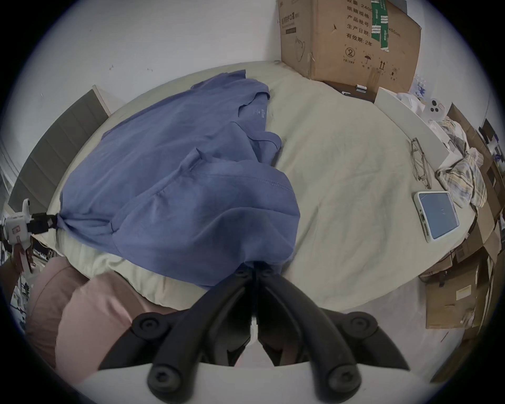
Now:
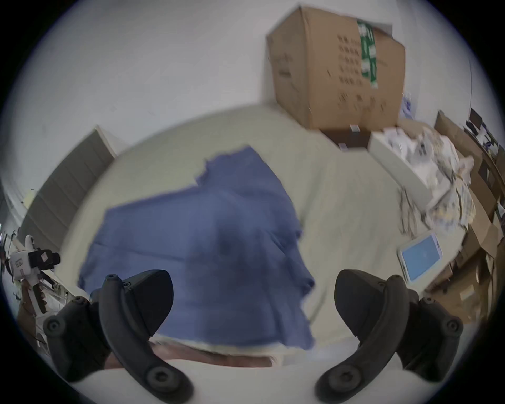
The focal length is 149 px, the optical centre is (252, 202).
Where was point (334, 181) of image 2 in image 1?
[333, 112]
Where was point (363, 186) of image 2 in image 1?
[367, 123]
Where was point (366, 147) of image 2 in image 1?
[372, 102]
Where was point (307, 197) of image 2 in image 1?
[297, 117]
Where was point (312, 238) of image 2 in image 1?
[300, 152]
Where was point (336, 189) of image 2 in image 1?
[335, 118]
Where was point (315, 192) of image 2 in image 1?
[308, 115]
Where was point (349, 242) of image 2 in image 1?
[351, 166]
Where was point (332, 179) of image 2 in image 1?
[330, 110]
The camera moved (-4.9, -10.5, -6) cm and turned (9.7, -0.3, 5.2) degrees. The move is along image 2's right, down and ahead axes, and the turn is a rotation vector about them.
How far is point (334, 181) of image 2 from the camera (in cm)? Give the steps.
Match in image 1: (333, 112)
Lens distortion: too large to triangulate
Depth ≈ 32.9 cm
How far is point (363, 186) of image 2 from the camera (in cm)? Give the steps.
Match in image 1: (367, 123)
Lens distortion: too large to triangulate
Depth ≈ 30.6 cm
